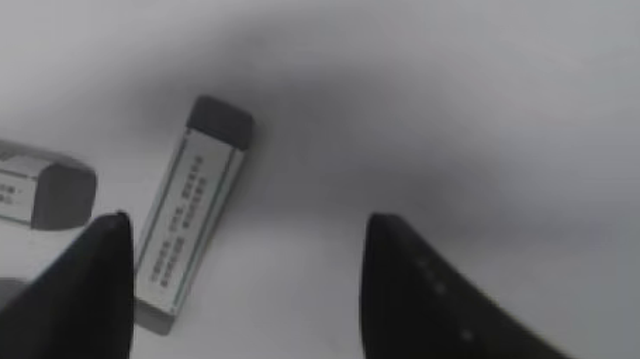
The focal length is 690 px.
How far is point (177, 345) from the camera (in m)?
0.182
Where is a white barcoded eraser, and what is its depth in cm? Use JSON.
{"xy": [206, 164], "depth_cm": 16.5}
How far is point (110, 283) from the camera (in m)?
0.102
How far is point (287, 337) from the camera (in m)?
0.177
